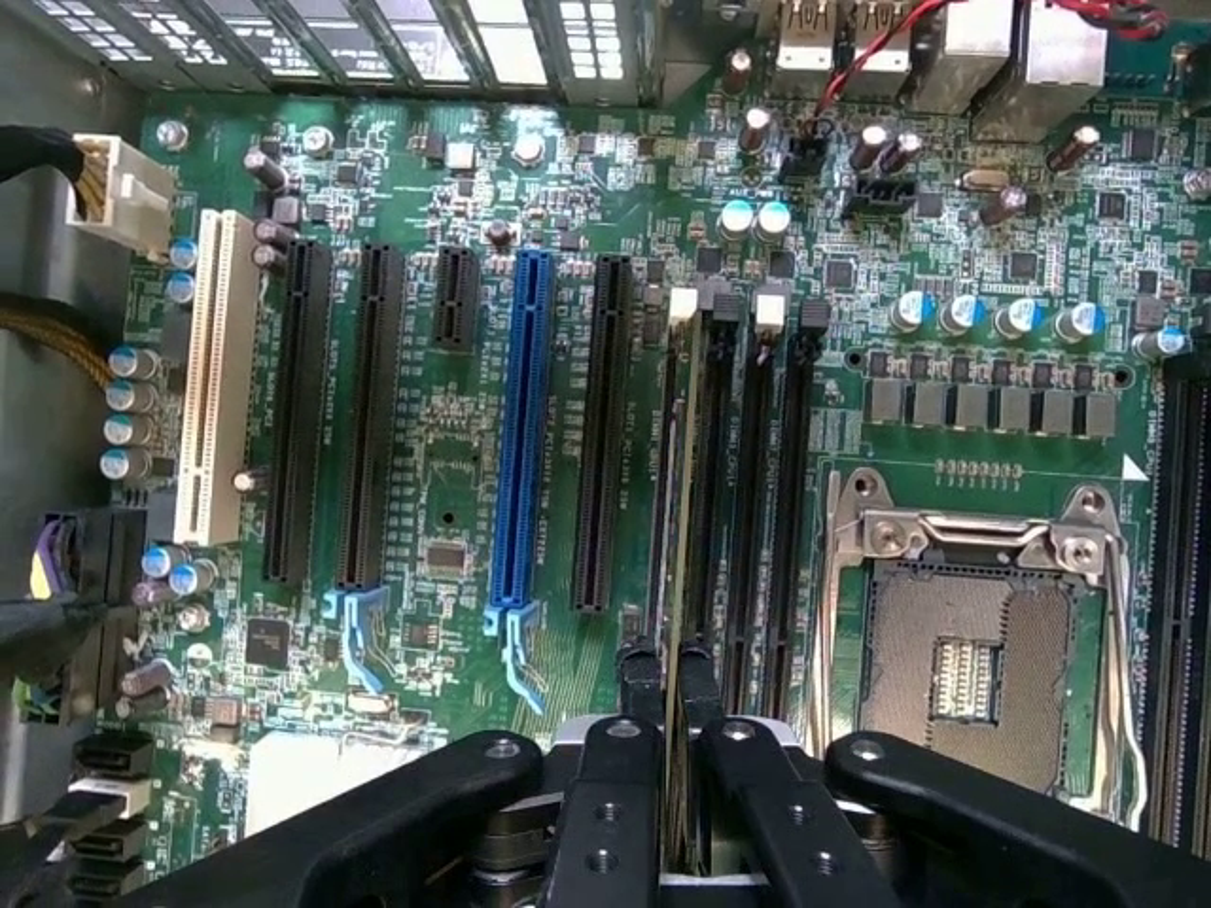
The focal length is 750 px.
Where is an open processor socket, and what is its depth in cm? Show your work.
Pixel: (965, 663)
Edge pixels: (815, 635), (1128, 656)
Apparent size = √((1128 - 815)² + (656 - 635)²) = 314 px
True size ≈ 7.5 cm
Depth = focal length × true size / apparent size = 750 × 7.5 / 314 = 17.9 cm
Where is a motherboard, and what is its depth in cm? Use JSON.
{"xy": [456, 492], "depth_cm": 19.8}
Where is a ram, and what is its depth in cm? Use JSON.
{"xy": [680, 475], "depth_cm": 19.1}
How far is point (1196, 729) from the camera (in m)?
0.180
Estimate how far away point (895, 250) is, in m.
0.190
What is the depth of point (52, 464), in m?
0.191
